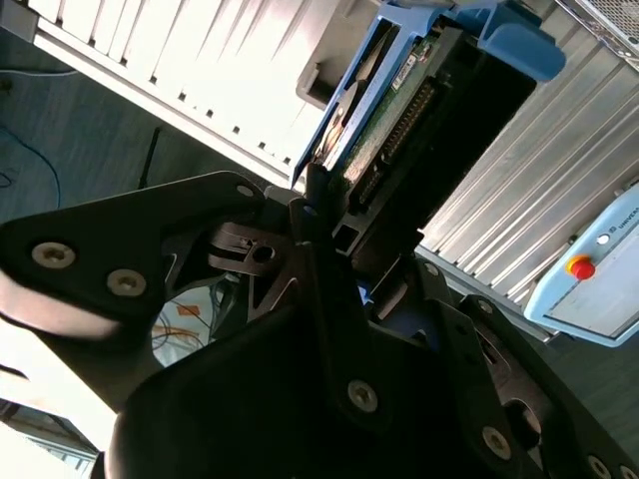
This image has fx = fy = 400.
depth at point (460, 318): 0.10 m
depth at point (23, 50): 1.22 m
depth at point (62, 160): 1.42 m
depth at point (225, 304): 1.45 m
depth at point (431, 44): 0.12 m
